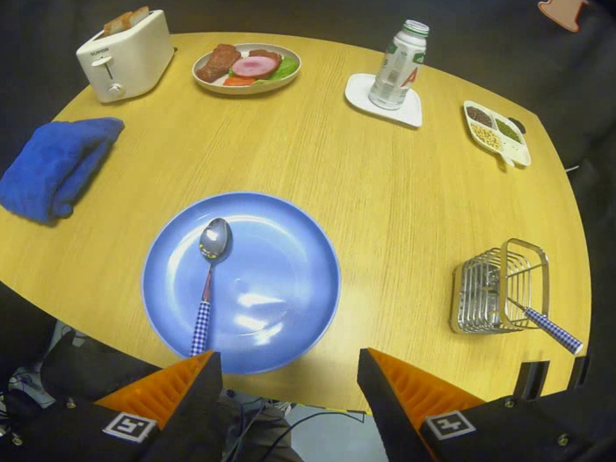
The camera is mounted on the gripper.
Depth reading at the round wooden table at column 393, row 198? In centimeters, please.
Its depth is about 35.9 cm.

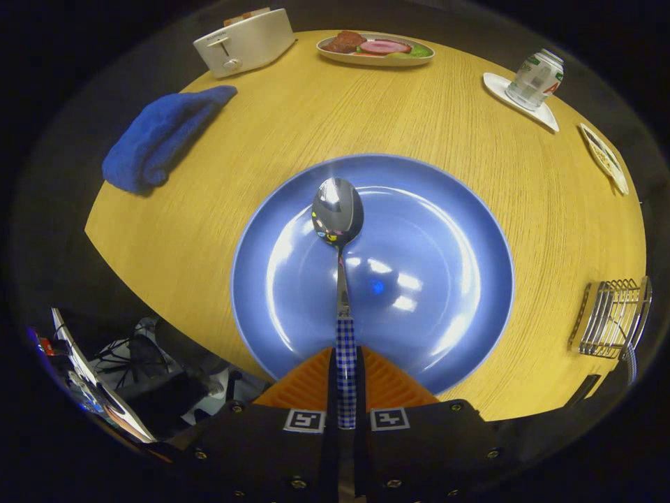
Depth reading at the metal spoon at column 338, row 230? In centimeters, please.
Its depth is about 15.9 cm.

